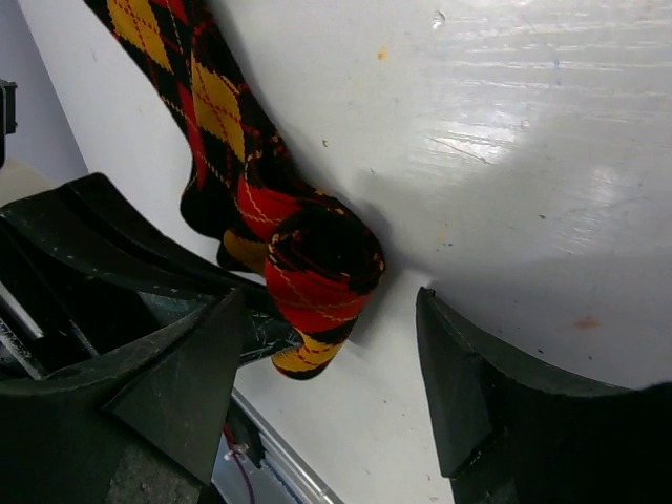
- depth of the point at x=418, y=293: 15 cm
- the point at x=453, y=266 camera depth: 13 cm
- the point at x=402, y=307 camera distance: 16 cm
